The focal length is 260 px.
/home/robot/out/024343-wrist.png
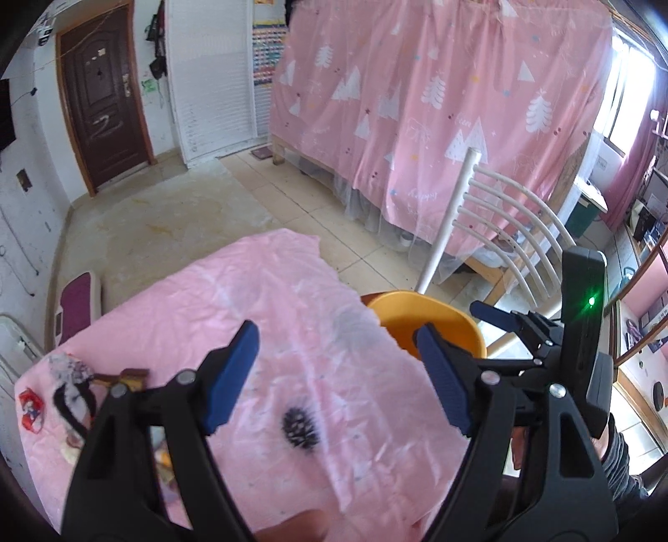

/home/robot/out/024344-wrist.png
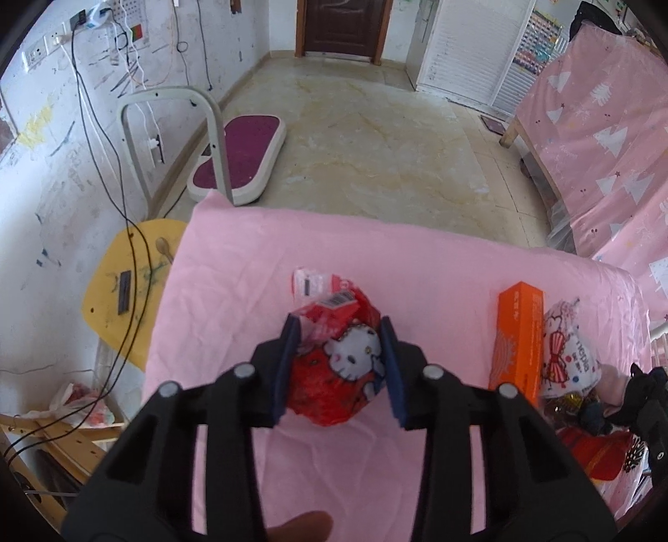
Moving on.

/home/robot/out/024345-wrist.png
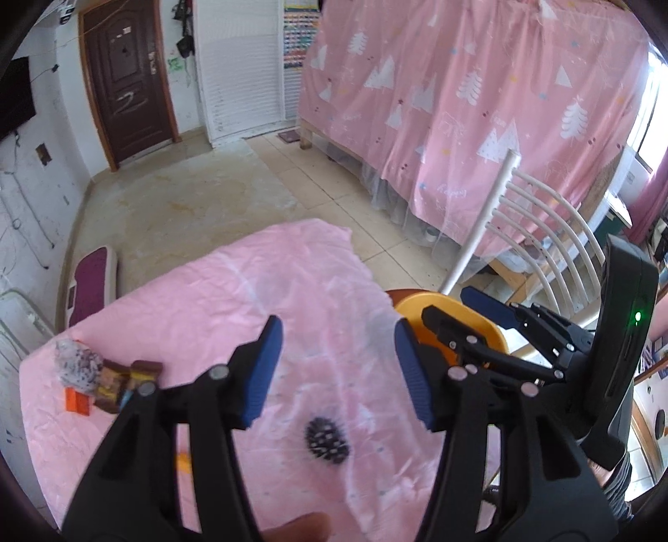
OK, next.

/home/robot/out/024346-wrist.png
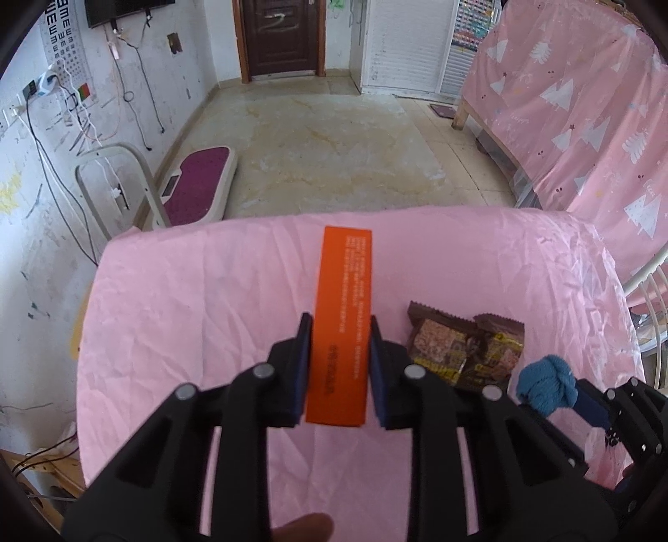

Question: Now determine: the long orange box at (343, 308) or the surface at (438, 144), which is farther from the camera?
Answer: surface at (438, 144)

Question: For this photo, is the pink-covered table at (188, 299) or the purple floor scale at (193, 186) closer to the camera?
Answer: pink-covered table

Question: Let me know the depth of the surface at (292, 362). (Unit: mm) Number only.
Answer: 82

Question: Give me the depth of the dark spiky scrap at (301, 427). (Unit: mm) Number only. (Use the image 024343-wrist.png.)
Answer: 178

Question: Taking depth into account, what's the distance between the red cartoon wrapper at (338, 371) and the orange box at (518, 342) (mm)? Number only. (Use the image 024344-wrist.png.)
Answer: 100

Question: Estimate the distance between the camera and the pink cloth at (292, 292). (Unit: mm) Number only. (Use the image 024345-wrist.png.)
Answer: 256

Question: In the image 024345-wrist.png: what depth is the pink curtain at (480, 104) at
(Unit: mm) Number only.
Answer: 830

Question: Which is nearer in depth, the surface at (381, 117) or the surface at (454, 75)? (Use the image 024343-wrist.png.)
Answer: surface at (454, 75)

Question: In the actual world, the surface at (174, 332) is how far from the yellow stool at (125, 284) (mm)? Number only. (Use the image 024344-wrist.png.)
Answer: 499

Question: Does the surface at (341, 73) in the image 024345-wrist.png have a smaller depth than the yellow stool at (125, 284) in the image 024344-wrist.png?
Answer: nope

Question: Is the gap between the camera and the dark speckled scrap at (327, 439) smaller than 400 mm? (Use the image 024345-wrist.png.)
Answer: yep

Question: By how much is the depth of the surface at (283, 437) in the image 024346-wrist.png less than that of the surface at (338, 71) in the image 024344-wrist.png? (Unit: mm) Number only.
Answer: 1741

